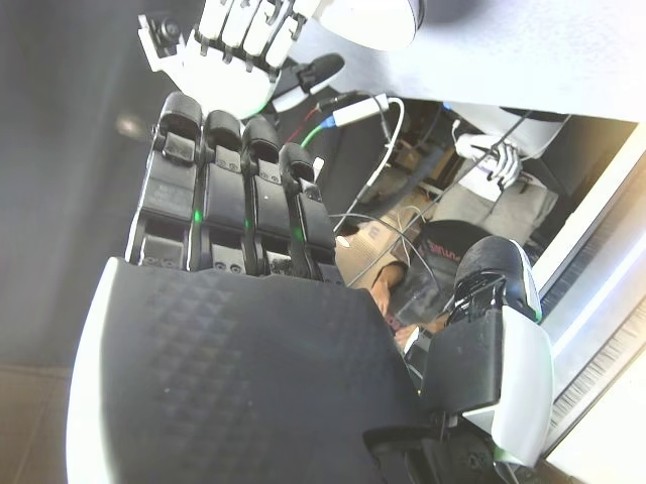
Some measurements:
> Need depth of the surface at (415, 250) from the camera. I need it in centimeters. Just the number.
147.4
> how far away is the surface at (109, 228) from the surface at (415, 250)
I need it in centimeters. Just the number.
112.4
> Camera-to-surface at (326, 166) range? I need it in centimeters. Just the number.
98.3
